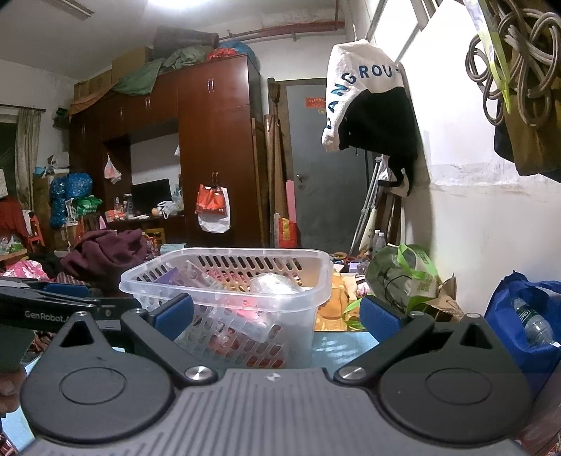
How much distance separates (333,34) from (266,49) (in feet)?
2.76

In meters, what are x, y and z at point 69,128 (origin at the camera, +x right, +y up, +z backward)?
(-2.945, 1.498, -2.590)

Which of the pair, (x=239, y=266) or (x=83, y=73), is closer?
(x=239, y=266)

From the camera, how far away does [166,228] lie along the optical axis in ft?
8.63

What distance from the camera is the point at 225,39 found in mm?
2456

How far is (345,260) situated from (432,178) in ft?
2.76

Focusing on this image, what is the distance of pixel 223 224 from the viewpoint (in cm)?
243.6

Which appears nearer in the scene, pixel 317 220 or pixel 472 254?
pixel 472 254

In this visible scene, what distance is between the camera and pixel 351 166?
255.1cm

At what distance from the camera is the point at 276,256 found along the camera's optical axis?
43.7cm

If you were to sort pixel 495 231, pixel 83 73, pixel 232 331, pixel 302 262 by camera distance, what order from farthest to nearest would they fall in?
1. pixel 83 73
2. pixel 495 231
3. pixel 302 262
4. pixel 232 331

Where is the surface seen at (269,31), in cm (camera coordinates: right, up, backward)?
(-10.3, 240.0, -239.6)

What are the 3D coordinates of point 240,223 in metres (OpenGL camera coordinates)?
(-0.360, 0.104, -2.477)

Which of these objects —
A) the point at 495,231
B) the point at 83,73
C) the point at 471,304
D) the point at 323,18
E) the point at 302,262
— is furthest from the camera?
the point at 83,73

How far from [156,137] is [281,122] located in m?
1.55

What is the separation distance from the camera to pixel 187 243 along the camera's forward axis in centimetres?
258.6

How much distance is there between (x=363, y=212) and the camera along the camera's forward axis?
6.121 feet

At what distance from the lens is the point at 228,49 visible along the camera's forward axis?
2.17 meters

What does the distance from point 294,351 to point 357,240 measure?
1660 millimetres

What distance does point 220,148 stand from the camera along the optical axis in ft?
7.76

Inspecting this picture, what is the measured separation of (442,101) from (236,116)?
193.9cm

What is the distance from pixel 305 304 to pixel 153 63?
3.18 m

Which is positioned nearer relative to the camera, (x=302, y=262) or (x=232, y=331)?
(x=232, y=331)
